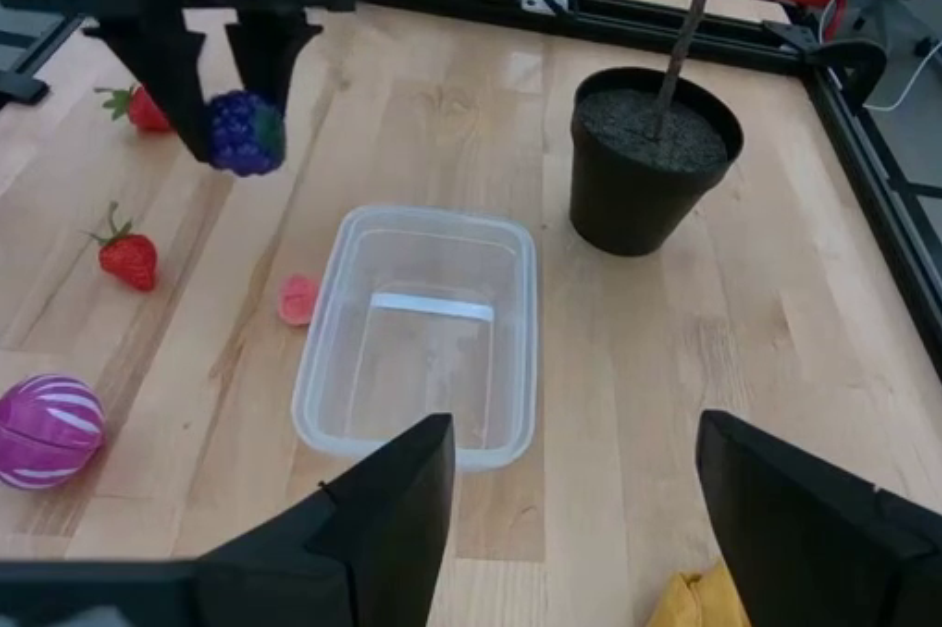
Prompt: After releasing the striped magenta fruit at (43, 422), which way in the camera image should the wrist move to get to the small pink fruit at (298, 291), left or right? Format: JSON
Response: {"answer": "right"}

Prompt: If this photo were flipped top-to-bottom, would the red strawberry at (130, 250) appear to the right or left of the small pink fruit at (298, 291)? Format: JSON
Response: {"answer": "left"}

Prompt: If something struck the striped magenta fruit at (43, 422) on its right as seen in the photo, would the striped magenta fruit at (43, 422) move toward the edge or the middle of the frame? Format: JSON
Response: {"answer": "the edge"}

